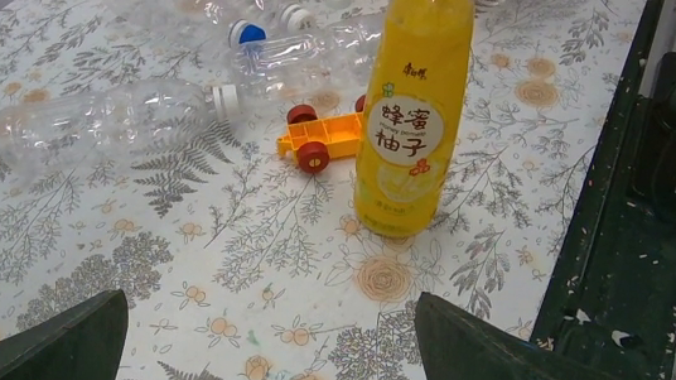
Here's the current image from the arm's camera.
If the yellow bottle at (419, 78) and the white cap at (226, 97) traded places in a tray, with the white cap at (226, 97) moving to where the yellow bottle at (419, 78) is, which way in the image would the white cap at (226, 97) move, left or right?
Right.

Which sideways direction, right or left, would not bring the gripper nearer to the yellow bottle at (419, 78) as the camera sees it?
Left.

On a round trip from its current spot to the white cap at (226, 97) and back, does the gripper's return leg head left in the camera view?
No.

